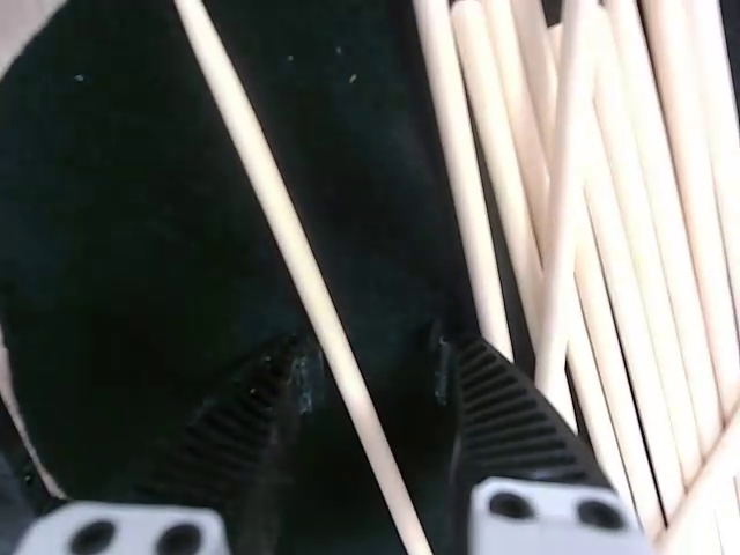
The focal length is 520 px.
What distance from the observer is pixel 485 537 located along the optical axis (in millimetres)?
72

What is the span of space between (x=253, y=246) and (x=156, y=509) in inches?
2.33

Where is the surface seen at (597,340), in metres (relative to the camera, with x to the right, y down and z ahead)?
(0.055, 0.016, 0.135)

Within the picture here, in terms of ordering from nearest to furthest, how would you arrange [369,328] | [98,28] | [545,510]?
[545,510]
[98,28]
[369,328]

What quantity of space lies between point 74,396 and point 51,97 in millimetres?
73

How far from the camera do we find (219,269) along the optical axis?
120mm

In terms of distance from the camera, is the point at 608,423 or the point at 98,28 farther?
the point at 608,423

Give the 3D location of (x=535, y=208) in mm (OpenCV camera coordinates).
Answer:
(36, -16, 122)

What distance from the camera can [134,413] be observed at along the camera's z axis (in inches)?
5.34

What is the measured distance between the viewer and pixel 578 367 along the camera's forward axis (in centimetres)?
13.8

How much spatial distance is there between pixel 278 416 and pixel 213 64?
0.070m

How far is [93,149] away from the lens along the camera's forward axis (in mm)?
109

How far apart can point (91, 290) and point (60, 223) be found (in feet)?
0.054

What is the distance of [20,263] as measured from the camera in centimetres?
11.8

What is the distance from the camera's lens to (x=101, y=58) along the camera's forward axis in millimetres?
102

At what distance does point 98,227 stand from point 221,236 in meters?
0.026

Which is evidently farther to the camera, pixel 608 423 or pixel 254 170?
pixel 608 423

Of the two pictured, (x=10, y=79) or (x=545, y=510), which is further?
(x=10, y=79)

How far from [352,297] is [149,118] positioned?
2.29 inches

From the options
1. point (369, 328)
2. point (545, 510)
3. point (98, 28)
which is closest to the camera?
point (545, 510)

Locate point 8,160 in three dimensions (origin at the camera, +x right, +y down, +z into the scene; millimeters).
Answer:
(-78, -25, 109)

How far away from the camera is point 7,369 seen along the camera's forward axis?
0.424ft

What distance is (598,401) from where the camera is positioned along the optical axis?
5.58 inches
